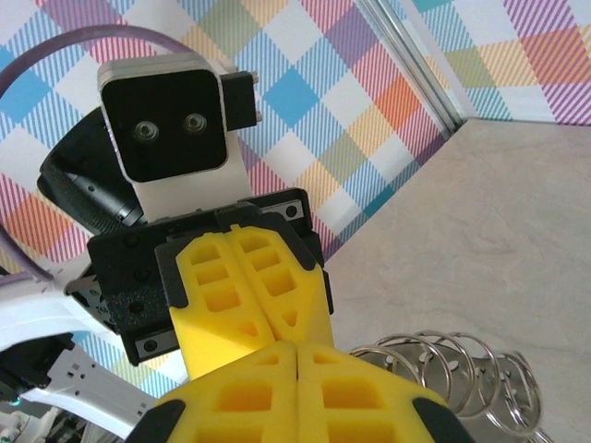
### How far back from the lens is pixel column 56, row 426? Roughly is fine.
About 1193 mm

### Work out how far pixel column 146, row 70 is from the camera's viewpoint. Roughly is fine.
About 125 mm

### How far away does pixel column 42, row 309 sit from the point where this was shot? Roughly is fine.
About 302 mm

